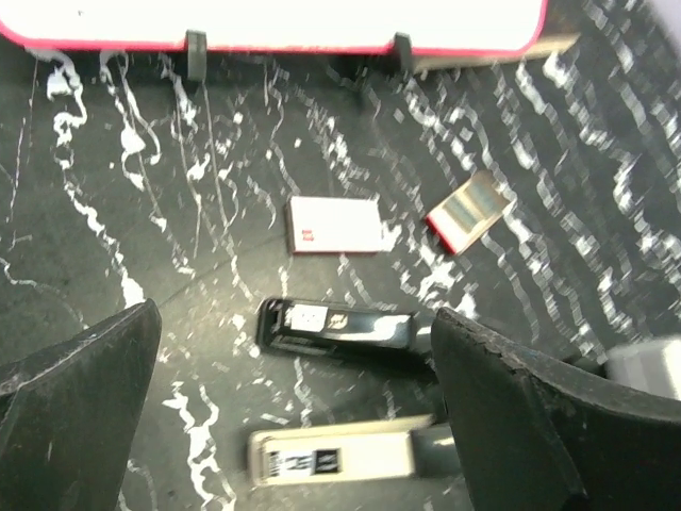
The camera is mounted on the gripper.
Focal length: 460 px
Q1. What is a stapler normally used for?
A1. Fastening sheets of paper together

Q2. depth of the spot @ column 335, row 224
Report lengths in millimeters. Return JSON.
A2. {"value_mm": 337}

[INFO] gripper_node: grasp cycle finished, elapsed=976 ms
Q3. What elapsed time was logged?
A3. The logged elapsed time was 976 ms.

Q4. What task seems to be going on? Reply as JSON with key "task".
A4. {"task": "picking up or sorting stationery on a table"}

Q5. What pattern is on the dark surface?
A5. White marble-like veins

